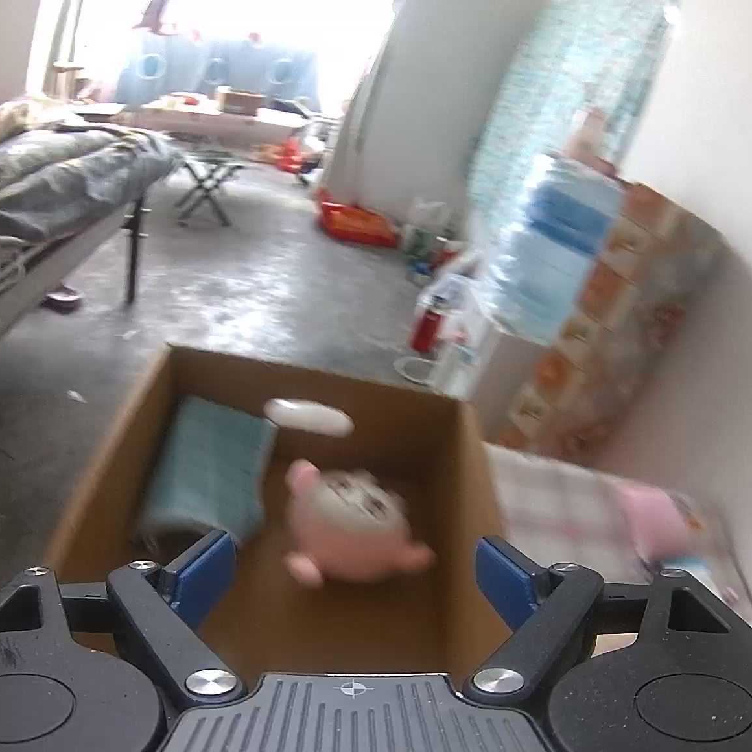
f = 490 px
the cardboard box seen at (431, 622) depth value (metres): 0.381
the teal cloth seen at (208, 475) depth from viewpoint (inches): 14.7
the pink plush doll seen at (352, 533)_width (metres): 0.093
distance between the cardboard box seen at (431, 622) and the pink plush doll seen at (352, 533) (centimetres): 10.5
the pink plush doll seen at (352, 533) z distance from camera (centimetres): 36.5
